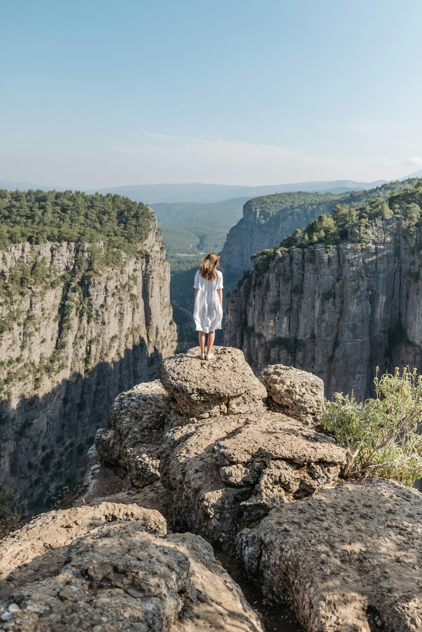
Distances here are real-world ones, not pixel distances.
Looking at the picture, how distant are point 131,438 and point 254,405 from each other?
8.45 feet

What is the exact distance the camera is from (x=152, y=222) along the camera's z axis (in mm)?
75125

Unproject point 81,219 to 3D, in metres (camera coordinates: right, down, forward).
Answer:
(-22.77, -17.04, 68.31)

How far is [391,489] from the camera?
4953 mm

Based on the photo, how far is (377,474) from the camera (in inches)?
225

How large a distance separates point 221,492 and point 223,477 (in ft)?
0.62

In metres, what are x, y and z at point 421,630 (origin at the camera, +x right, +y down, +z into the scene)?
(1.58, 2.37, 2.92)

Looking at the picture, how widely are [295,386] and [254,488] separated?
294 centimetres

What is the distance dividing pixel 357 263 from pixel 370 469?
37.2 m

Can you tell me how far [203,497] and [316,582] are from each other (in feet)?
6.09

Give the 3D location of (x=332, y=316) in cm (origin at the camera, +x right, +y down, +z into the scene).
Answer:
(1303, 7, 4147)

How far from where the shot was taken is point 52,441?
163 ft

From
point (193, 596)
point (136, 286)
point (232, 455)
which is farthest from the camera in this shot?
point (136, 286)

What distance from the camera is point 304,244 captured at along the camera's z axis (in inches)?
1756

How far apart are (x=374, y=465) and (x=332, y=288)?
3783cm

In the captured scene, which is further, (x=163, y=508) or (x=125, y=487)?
(x=125, y=487)

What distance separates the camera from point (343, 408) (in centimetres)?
634

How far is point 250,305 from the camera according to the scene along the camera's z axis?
49.2 m

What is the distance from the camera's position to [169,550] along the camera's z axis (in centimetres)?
342

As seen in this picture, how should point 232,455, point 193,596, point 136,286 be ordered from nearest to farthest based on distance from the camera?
point 193,596 → point 232,455 → point 136,286

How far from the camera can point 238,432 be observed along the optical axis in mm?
5973

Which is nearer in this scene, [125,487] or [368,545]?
[368,545]

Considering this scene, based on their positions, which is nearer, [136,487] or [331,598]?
[331,598]
